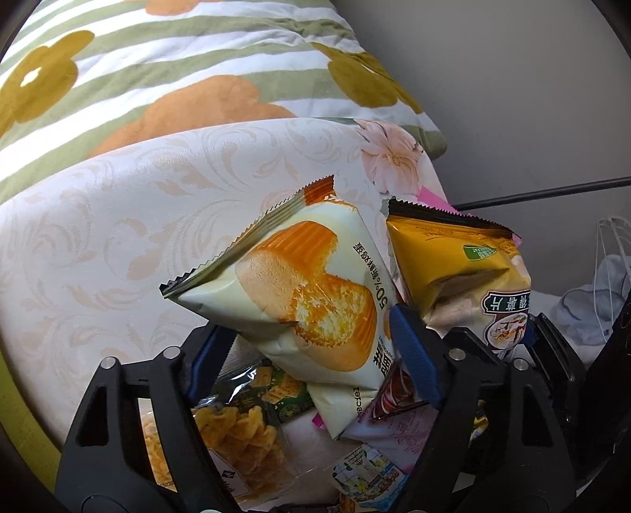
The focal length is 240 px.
Camera-to-point (441,393) range? Measure in m.
0.056 meters
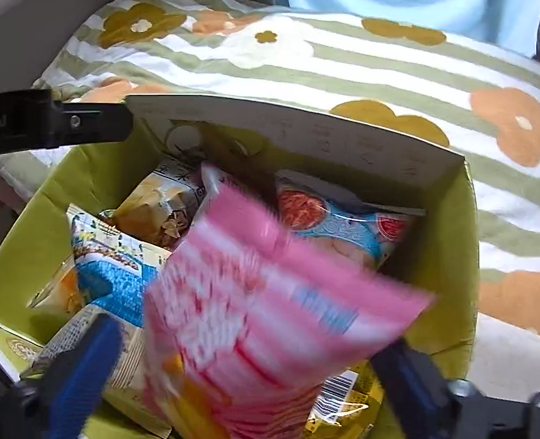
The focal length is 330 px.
Camera-to-point (179,47) range? Measure in m.
0.799 meters
